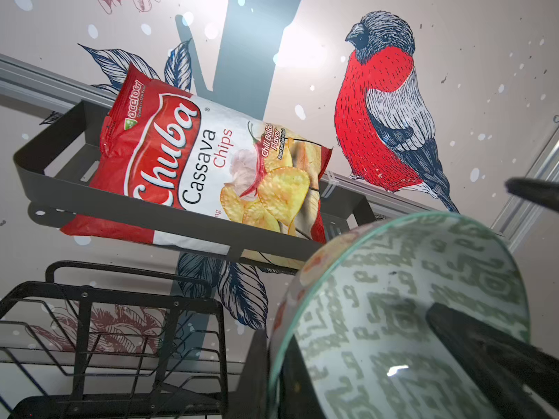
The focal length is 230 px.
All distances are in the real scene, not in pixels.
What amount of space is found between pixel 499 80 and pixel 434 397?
1.768 feet

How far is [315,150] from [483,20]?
36.9 cm

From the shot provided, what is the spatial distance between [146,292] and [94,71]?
0.344 metres

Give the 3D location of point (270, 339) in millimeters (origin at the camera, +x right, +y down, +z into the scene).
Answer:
(-3, 42, 81)

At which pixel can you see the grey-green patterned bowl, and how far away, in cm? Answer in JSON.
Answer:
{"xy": [409, 308], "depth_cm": 13.1}

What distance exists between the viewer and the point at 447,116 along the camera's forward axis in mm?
438

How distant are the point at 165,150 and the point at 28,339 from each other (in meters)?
0.450

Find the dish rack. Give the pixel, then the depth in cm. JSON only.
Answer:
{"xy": [82, 327], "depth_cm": 27.1}

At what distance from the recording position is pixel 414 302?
5.13 inches

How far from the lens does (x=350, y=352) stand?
0.129 metres

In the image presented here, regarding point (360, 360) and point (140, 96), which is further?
point (140, 96)

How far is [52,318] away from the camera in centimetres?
40.7

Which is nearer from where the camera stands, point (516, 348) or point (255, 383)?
point (255, 383)

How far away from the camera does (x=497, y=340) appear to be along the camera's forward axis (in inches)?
3.62

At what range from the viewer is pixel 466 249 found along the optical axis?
10.1cm

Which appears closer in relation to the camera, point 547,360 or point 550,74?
point 547,360

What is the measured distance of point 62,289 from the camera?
24.3 cm

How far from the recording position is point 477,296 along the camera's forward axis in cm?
11.1

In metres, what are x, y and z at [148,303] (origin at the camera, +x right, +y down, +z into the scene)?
(-0.155, 0.103, 0.276)
